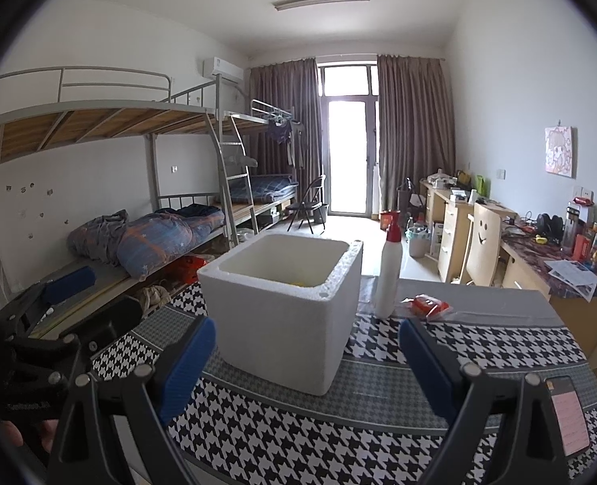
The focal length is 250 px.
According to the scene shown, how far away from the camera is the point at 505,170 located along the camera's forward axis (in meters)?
1.472

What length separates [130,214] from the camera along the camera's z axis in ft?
6.783

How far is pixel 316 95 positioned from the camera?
11.012 ft

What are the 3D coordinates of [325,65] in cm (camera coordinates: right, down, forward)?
(40.6, -290.7, 322.8)

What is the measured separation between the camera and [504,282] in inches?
29.91

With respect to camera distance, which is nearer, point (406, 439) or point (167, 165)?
point (406, 439)

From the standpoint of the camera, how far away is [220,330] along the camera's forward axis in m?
0.299

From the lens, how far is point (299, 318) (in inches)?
9.19

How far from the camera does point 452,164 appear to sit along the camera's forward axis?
2.997 meters

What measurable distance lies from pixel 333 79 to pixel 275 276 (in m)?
4.050

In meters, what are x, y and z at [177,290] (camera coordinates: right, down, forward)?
(-0.941, 0.367, 1.713)

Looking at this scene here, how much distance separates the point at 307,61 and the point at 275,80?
0.625 meters

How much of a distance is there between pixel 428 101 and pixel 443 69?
67.9 cm

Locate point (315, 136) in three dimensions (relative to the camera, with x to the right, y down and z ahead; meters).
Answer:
(0.255, -1.645, 3.565)

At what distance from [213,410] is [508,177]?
7.666 feet

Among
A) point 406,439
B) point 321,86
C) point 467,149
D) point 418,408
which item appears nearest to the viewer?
point 406,439

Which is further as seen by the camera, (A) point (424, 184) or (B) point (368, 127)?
(B) point (368, 127)

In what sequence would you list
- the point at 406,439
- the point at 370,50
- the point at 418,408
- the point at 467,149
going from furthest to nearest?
1. the point at 370,50
2. the point at 467,149
3. the point at 418,408
4. the point at 406,439

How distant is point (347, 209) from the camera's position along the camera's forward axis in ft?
13.071

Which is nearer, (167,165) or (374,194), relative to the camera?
(167,165)

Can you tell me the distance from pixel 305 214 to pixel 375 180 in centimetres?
124.2

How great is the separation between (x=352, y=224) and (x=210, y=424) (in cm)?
351.2

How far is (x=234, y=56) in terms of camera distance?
3127 mm
